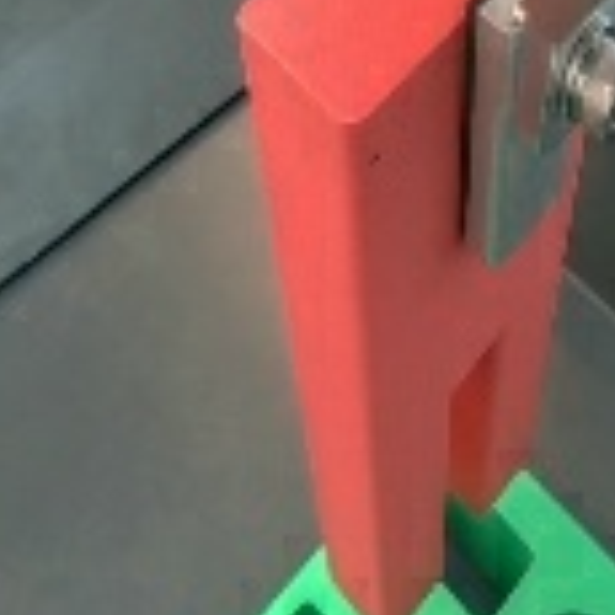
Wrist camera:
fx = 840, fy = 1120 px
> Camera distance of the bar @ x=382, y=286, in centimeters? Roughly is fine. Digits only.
13
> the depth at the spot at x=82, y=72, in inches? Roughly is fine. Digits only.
21
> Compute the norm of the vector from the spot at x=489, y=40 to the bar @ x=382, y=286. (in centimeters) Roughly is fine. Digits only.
3
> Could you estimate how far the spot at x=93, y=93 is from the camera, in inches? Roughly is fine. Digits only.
21
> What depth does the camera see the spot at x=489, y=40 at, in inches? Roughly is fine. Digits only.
4
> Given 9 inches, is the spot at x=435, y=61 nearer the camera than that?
yes
